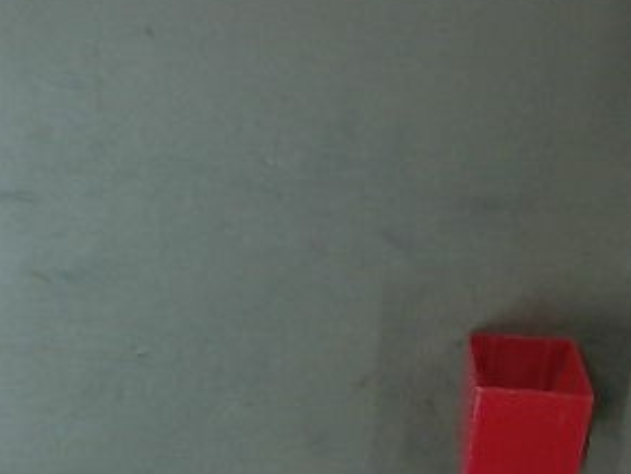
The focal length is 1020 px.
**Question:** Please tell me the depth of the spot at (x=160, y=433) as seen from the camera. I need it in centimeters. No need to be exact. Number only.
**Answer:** 32

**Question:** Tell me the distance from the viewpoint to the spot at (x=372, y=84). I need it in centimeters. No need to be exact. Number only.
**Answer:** 27

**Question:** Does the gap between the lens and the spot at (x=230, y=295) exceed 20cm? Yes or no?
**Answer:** Yes.

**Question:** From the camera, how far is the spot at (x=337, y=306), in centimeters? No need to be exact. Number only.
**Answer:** 30

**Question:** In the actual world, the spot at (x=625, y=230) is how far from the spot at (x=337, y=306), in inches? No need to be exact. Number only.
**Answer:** 3

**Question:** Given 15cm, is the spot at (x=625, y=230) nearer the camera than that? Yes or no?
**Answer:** No.

